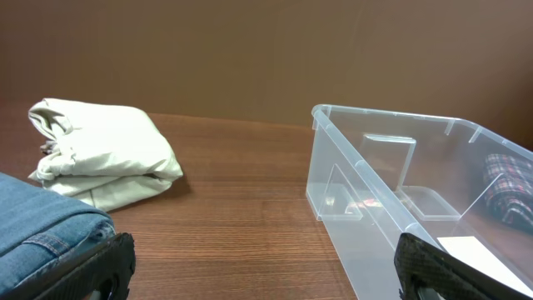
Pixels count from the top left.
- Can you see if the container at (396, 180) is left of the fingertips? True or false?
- False.
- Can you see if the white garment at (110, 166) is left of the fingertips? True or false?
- True.
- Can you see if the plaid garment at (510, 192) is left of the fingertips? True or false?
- False.
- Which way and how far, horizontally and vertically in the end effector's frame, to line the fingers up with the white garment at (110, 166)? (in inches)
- Left by 7.2 in, then down by 3.2 in.
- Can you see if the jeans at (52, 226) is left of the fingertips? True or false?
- True.
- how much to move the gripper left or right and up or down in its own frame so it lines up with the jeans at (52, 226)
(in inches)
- Left by 7.3 in, then down by 3.5 in.
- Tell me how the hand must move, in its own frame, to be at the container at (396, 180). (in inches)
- Right by 8.5 in, then down by 6.7 in, then forward by 12.2 in.
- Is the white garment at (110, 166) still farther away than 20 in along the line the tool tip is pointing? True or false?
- False.
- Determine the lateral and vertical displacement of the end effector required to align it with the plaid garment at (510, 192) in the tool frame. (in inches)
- Right by 12.3 in, then down by 5.0 in.
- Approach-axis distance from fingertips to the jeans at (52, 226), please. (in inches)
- 4.2 in.
